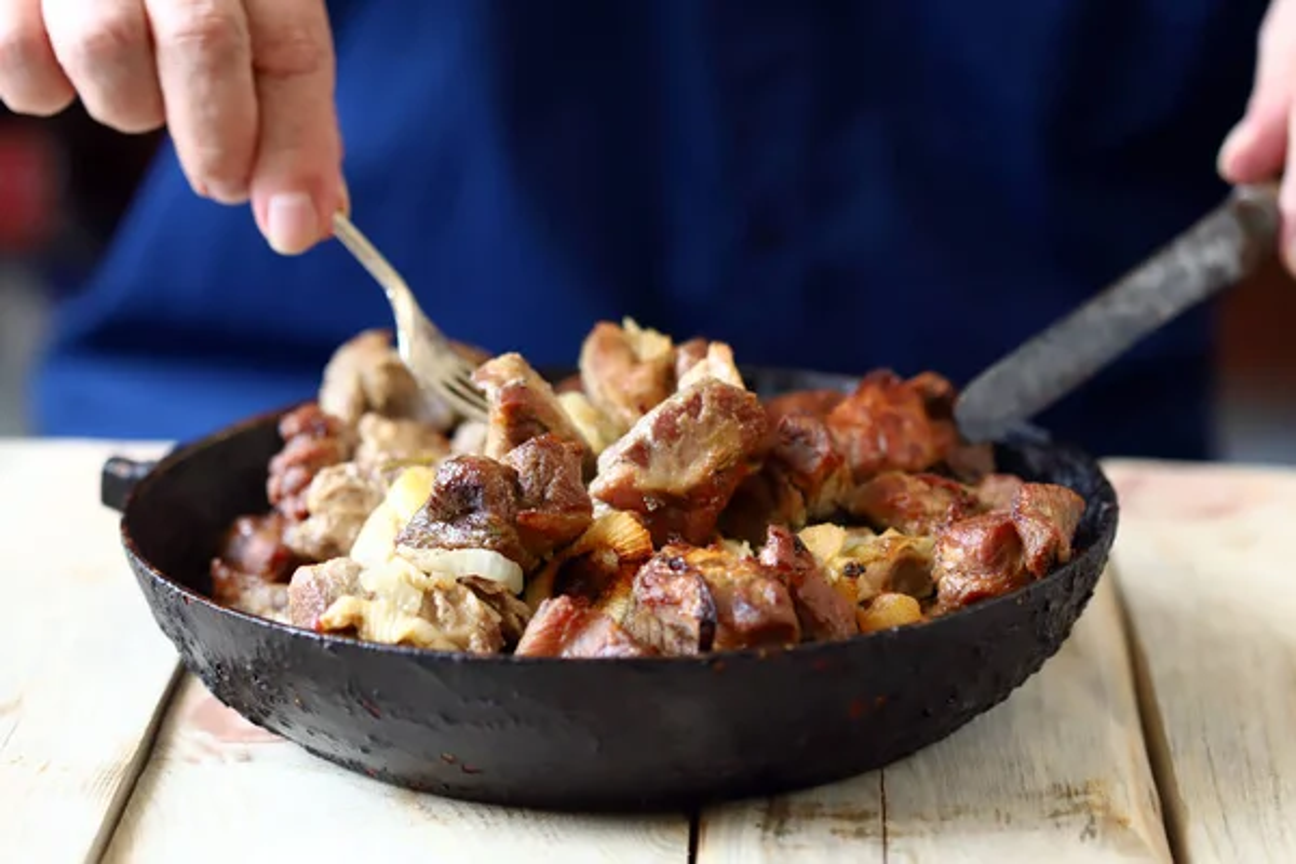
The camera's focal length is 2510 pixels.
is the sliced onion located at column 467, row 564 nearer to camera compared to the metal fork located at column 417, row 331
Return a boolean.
True

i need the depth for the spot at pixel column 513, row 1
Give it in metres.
About 0.905 metres

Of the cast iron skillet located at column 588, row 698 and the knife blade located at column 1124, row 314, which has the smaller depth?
The cast iron skillet

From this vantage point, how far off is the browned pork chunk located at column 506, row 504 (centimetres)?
About 59.3 centimetres

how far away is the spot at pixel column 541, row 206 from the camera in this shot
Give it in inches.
About 36.8 inches

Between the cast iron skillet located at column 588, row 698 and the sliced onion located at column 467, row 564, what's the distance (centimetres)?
About 5.5 centimetres

